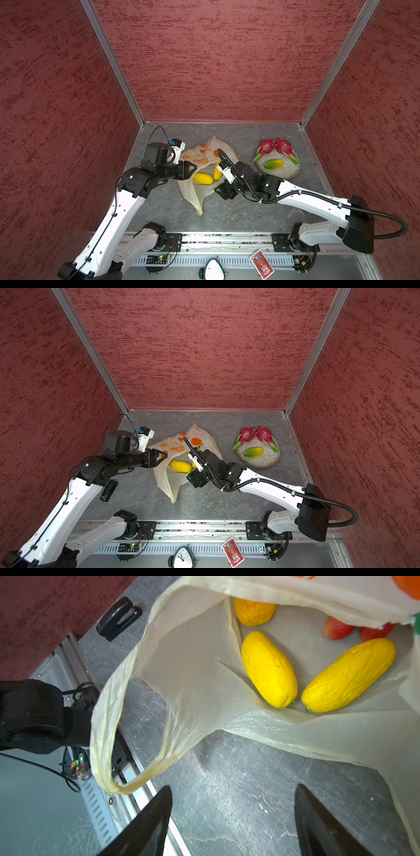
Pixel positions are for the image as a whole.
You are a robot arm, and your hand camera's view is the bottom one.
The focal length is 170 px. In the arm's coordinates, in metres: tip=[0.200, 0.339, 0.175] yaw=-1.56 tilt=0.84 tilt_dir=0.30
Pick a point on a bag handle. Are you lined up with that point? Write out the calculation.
Bag handle: pixel (102, 735)
Where the gripper would land, going straight down: (266, 777)
Error right in the image: about -0.115 m
Error up in the image: about 0.036 m
Image right, in the arm's axes = (cos(yaw), sin(yaw)) = (cos(-1.56), sin(-1.56)) = (0.011, -1.000)
Image up, in the arm's axes = (-sin(yaw), cos(yaw)) = (1.000, 0.011)
Move = error right * image right + error up * image up = -0.115 * (0.011, -1.000) + 0.036 * (1.000, 0.011) = (0.035, 0.115) m
Target = tip + move = (0.200, 0.339) + (0.035, 0.115) = (0.235, 0.454) m
Length of the move = sqrt(0.035^2 + 0.115^2) = 0.120 m
Lined up (within 0.02 m)? 0.120 >= 0.02, so no
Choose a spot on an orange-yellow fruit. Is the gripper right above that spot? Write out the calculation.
Orange-yellow fruit: pixel (254, 613)
Where the gripper would land, going straight down: (266, 777)
Error right in the image: about 0.000 m
Error up in the image: about 0.225 m
Image right, in the arm's axes = (cos(yaw), sin(yaw)) = (cos(-1.56), sin(-1.56)) = (0.011, -1.000)
Image up, in the arm's axes = (-sin(yaw), cos(yaw)) = (1.000, 0.011)
Move = error right * image right + error up * image up = 0.000 * (0.011, -1.000) + 0.225 * (1.000, 0.011) = (0.225, 0.002) m
Target = tip + move = (0.200, 0.339) + (0.225, 0.002) = (0.425, 0.341) m
Length of the move = sqrt(0.225^2 + 0.002^2) = 0.225 m
Lined up (within 0.02 m)? 0.225 >= 0.02, so no
